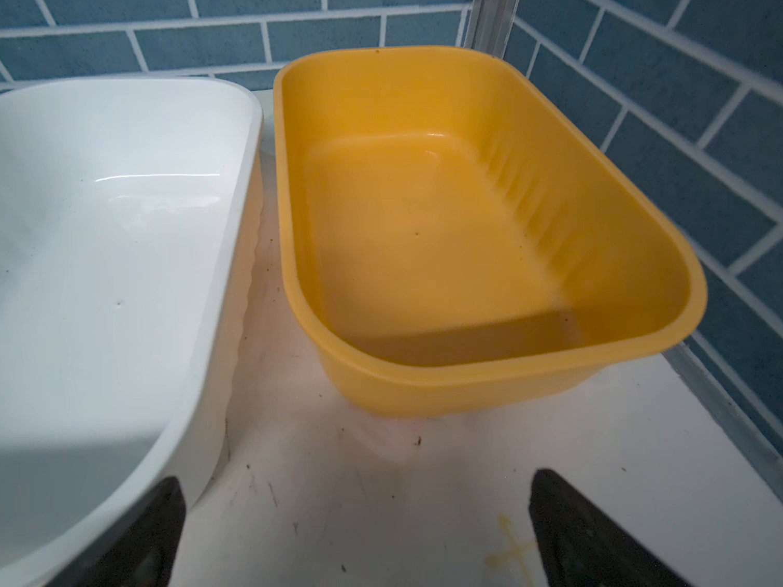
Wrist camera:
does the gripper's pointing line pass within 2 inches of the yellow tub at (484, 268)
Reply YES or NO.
NO
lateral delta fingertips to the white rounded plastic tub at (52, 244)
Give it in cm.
left 19.1
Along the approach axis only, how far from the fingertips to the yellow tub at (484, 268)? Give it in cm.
14.3
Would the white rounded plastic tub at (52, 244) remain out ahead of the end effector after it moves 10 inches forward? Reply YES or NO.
NO
